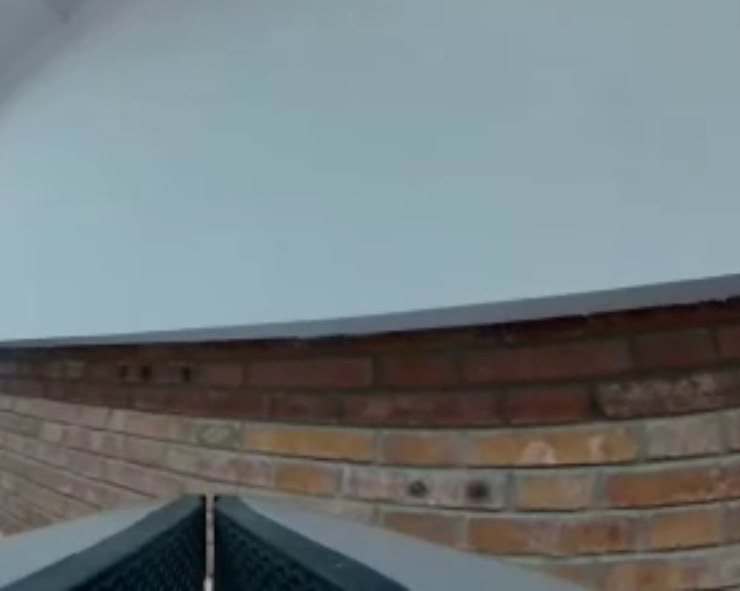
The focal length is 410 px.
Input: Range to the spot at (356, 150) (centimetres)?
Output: 63.8
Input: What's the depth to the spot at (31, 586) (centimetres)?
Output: 4.6
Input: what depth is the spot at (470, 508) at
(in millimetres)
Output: 573
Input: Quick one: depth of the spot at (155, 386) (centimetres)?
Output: 77.9
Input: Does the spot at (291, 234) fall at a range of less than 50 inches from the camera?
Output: Yep
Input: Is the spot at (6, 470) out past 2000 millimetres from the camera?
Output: Nope
